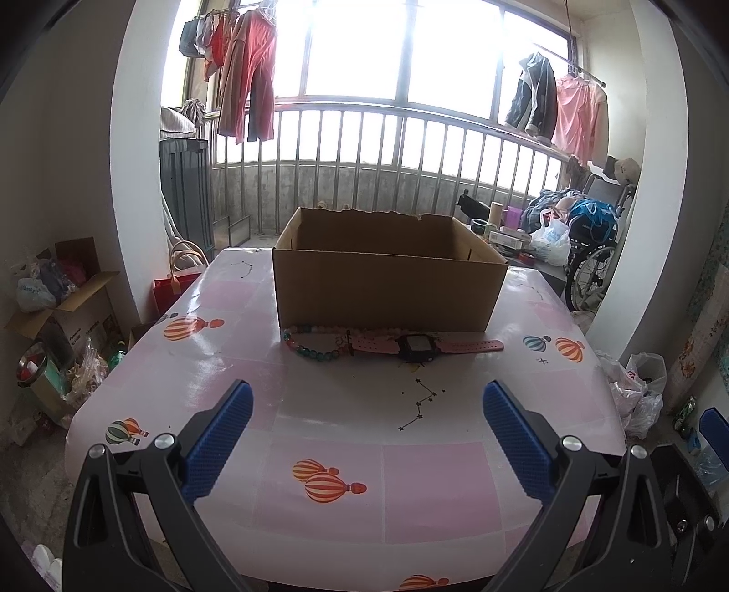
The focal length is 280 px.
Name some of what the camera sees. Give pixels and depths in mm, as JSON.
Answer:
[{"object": "table", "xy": [346, 423], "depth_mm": 228}, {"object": "open cardboard box", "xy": [387, 291], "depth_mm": 307}]

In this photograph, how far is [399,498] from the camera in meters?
0.171

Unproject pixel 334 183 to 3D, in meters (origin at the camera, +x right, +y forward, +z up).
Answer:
(-0.193, 1.703, 0.805)

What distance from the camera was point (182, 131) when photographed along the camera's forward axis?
1189 millimetres

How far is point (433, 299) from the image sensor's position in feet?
1.045

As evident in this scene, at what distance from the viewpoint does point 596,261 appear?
108.7 cm

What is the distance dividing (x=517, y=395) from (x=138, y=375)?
420 mm

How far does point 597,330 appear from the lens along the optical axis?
921 mm

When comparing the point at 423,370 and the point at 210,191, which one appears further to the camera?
the point at 210,191

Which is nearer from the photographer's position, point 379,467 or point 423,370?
point 379,467

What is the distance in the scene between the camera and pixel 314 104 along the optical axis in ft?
4.619

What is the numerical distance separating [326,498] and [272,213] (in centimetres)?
192.6

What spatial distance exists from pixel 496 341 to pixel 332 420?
24.1cm

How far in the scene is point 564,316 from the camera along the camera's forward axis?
427mm

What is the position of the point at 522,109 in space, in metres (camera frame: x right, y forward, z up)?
(0.956, 1.164, 1.186)

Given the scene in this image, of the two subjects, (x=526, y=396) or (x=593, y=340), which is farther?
(x=593, y=340)

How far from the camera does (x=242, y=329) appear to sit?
0.323 m

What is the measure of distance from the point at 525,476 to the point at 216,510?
0.197m
